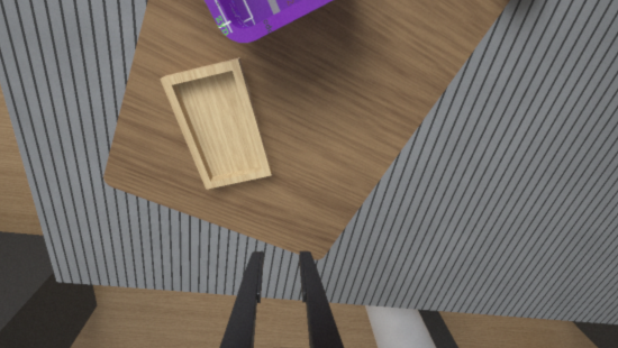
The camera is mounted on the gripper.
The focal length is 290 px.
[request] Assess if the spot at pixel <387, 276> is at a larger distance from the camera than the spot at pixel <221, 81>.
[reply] Yes.
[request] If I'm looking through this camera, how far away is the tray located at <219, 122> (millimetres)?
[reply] 273 mm.
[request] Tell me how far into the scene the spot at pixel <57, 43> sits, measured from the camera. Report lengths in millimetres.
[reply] 231 mm.
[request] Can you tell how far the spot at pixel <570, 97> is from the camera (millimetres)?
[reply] 301 mm.
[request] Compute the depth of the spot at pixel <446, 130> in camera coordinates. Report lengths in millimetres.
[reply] 305 mm.
